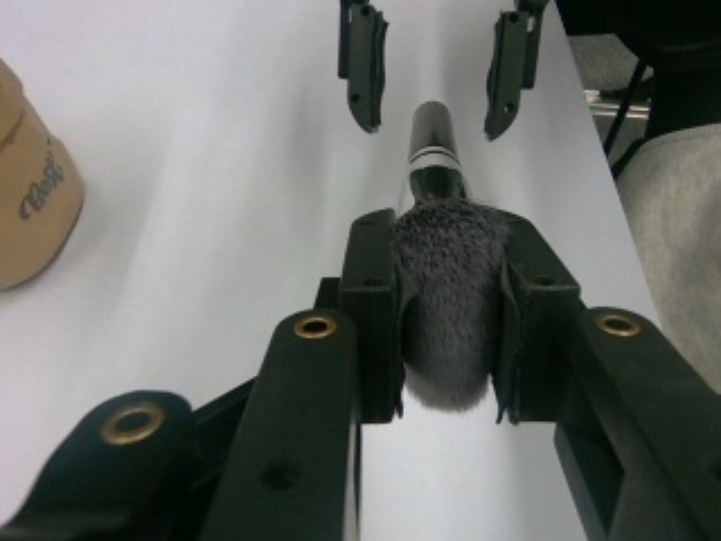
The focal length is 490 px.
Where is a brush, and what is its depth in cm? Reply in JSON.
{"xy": [444, 296], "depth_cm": 9.3}
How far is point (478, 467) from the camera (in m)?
0.191
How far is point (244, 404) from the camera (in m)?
0.074
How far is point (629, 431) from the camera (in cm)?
6.0
